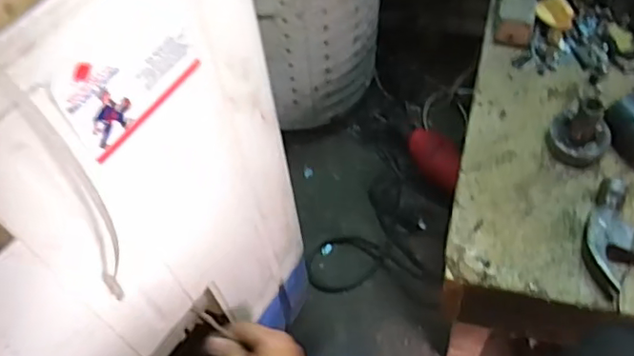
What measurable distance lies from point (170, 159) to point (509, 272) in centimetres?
30.9

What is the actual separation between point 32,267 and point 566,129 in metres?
0.48

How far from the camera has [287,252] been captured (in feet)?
2.26

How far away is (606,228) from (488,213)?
0.10m

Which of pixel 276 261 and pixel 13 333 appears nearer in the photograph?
pixel 13 333

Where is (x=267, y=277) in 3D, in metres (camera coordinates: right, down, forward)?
(-0.054, 0.111, 0.668)

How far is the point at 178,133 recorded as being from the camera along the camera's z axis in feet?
1.34

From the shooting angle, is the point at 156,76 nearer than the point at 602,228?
Yes

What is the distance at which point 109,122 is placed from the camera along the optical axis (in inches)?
13.50

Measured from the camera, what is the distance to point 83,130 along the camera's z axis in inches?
12.97

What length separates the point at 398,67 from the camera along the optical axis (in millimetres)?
1035

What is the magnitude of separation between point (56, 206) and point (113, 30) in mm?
102

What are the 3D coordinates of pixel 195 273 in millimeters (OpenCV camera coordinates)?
(-103, 83, 521)

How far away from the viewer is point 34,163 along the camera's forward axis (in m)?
0.31

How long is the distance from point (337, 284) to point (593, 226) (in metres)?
0.44

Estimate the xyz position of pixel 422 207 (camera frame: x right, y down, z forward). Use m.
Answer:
(0.168, 0.048, 0.934)

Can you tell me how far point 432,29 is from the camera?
1119 mm

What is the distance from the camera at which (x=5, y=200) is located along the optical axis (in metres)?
0.31

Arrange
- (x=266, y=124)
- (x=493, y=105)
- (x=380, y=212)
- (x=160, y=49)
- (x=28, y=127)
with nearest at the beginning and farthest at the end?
1. (x=28, y=127)
2. (x=160, y=49)
3. (x=266, y=124)
4. (x=493, y=105)
5. (x=380, y=212)

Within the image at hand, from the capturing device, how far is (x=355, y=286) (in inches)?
34.77

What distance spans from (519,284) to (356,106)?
590 millimetres

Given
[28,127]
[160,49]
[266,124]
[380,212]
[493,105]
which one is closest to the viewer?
[28,127]
